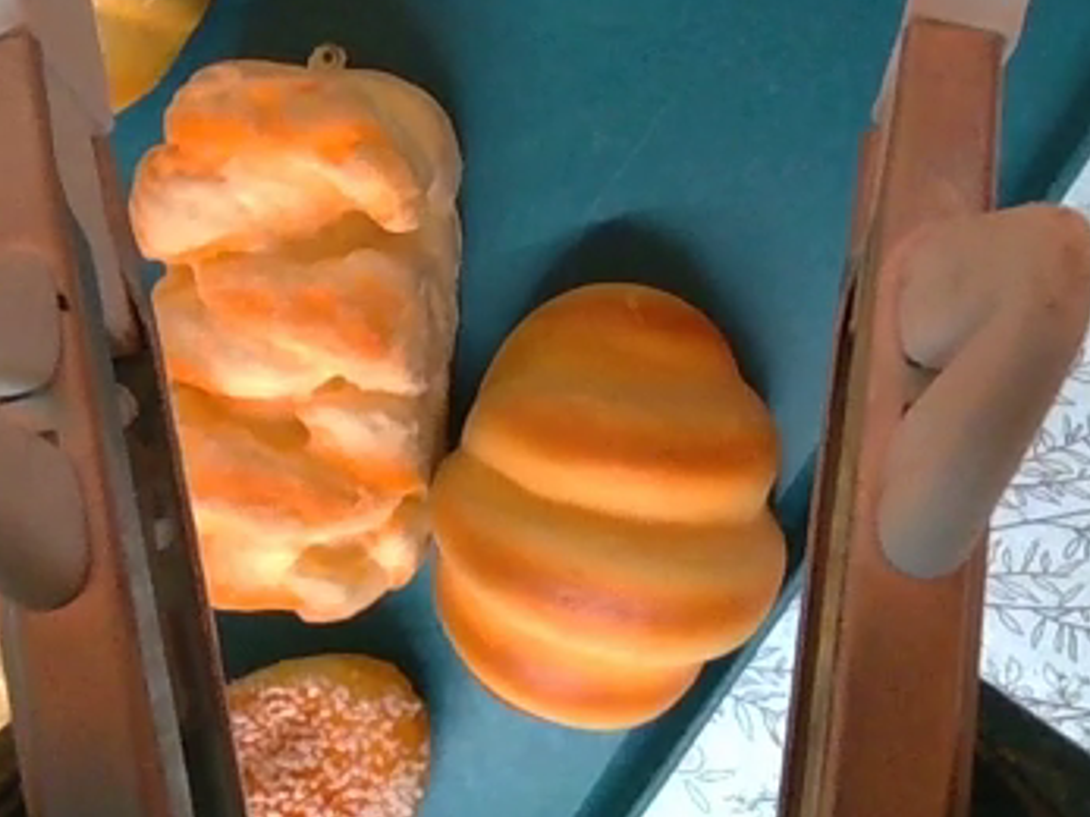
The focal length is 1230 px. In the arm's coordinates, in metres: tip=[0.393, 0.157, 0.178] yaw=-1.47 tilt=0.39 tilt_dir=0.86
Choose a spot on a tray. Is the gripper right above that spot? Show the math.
Tray: pixel (658, 105)
Going straight down, the gripper lands at: (710, 353)
Gap right in the image ~ -0.012 m
Gap up in the image ~ 0.045 m
Image right, in the arm's axes = (cos(yaw), sin(yaw)) = (cos(-1.47), sin(-1.47)) = (0.101, -0.995)
Image up, in the arm's axes = (-sin(yaw), cos(yaw)) = (0.995, 0.101)
Move = gap right * image right + gap up * image up = -0.012 * (0.101, -0.995) + 0.045 * (0.995, 0.101) = (0.044, 0.016) m
Target = tip + move = (0.393, 0.157) + (0.044, 0.016) = (0.437, 0.173) m
Distance to move = sqrt(0.044**2 + 0.016**2) = 0.047 m
Lined up (within 0.02 m)? 0.047 >= 0.02, so no
